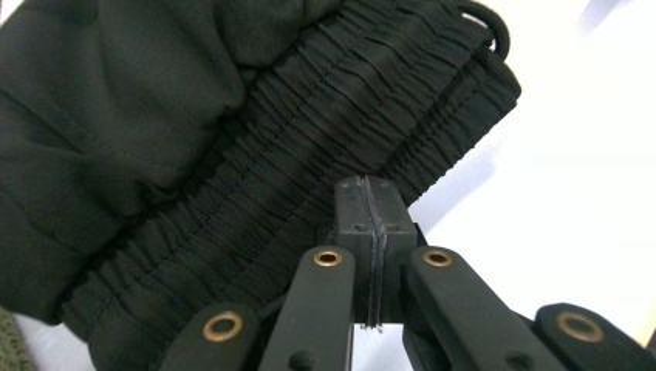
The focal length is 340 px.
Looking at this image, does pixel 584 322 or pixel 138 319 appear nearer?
pixel 584 322

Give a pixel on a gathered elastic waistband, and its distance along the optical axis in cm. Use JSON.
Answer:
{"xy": [325, 116], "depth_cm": 11.7}

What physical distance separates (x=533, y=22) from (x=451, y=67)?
11.4 cm

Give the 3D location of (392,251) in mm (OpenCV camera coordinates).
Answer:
(15, 16, 80)

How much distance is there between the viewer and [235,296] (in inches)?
4.67

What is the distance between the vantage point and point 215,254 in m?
0.119

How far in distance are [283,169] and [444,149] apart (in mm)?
61

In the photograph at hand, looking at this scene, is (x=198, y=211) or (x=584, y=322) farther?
(x=198, y=211)

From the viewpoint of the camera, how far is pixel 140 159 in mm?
108

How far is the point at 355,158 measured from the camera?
0.122m

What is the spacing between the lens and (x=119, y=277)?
113 millimetres

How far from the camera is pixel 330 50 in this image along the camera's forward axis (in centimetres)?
12.0

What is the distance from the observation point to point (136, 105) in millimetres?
106

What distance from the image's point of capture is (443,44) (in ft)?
0.393

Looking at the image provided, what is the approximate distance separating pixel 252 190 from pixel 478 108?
0.089m

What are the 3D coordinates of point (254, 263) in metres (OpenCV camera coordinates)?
(-0.027, 0.028, 0.123)

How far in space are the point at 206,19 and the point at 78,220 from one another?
0.077m
